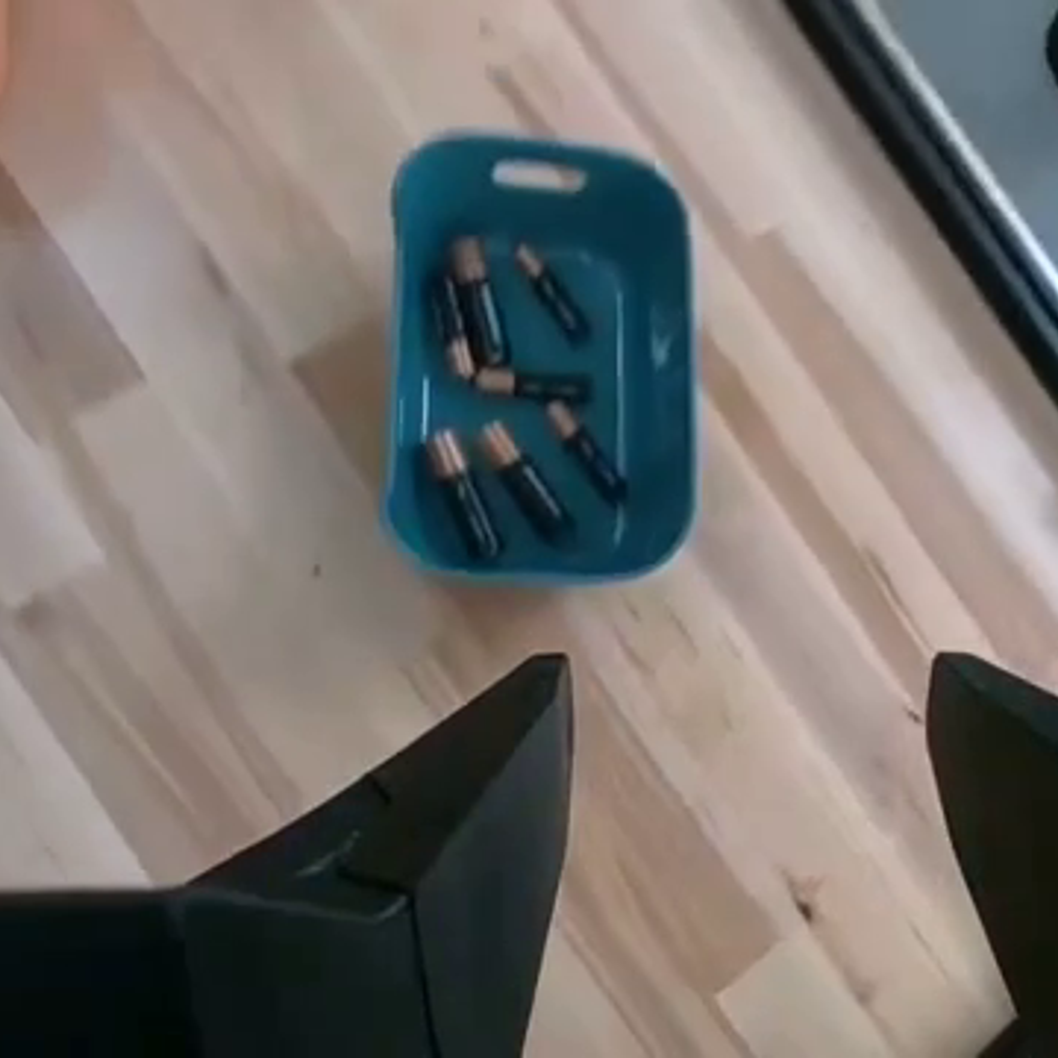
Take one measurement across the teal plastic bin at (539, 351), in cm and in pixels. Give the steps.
Real span: about 15.9 cm
Edges: (538, 580), (551, 142)
Span in pixels = sqrt((551 - 538)^2 + (580 - 142)^2) = 438 px
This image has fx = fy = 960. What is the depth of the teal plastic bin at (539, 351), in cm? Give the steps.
Distance from the camera = focal length * real span / span in pixels = 960 * 15.9 / 438 = 34.8 cm
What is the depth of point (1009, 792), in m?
0.085
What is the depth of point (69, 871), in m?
0.314
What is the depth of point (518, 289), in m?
0.382
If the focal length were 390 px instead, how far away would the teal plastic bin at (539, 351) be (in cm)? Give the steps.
Distance from the camera = focal length * real span / span in pixels = 390 * 15.9 / 438 = 14.2 cm
